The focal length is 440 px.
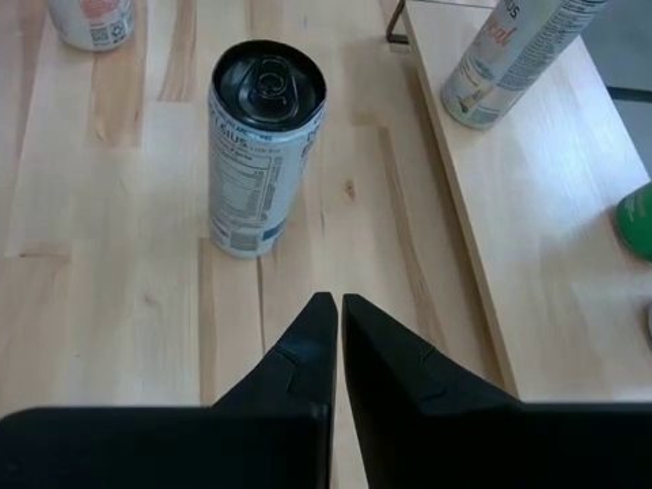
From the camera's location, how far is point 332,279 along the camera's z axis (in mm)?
344

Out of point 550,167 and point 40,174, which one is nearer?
point 40,174

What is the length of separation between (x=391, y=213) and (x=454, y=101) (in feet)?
0.35

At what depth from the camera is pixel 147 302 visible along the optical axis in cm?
30.3

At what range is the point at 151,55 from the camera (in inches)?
15.26

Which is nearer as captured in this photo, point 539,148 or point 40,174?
point 40,174

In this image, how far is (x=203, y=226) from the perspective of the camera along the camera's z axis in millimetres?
336

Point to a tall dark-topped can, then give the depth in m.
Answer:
(265,163), 0.217 m

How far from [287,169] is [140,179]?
6.61 inches

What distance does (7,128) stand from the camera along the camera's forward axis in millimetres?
327

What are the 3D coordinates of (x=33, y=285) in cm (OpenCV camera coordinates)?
(-19.9, 2.8, 28.8)

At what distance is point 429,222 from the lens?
386 millimetres

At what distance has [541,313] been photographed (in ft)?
1.06

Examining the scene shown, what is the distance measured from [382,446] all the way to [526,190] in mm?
338

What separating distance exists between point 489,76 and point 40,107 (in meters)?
0.35

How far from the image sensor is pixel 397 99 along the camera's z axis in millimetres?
435

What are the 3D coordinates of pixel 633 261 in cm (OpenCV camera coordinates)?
(24.5, 1.4, 36.0)

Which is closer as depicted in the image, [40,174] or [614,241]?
[40,174]
